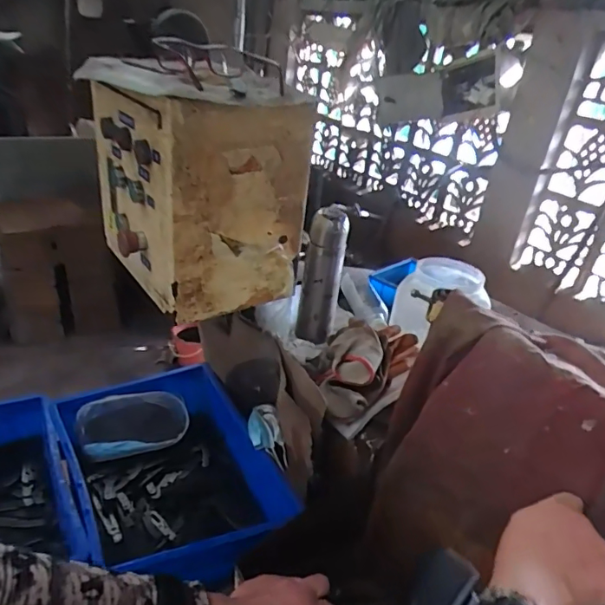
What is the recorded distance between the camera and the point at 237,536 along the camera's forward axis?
679mm

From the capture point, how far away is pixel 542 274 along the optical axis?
2.55 metres

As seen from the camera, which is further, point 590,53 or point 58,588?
point 590,53

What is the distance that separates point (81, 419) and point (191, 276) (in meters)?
0.44

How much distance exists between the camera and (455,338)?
63.7 centimetres

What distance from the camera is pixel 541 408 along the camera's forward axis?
541mm

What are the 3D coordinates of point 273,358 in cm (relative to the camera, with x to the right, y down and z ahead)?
(-4.7, 9.1, 80.5)

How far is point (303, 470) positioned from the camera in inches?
28.93

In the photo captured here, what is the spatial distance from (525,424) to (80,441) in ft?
2.44

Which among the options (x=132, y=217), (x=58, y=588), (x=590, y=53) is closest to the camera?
(x=58, y=588)

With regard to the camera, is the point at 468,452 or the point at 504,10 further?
the point at 504,10

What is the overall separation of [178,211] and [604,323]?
230.9 centimetres

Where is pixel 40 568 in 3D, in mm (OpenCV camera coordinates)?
(-198, 201, 374)

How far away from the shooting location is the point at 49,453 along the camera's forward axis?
0.79m

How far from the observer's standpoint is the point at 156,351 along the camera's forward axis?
227.5 cm

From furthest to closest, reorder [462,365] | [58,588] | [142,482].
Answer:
[142,482] > [462,365] > [58,588]

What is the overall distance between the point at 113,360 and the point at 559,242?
7.303 feet

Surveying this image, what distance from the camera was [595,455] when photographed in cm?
49.9

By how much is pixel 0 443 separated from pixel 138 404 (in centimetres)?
24.7

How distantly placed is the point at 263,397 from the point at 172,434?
7.82 inches

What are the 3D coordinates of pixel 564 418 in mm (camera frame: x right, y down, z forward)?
(280, 123, 527)

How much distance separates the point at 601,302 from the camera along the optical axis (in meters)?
2.33

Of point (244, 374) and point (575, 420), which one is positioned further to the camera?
point (244, 374)
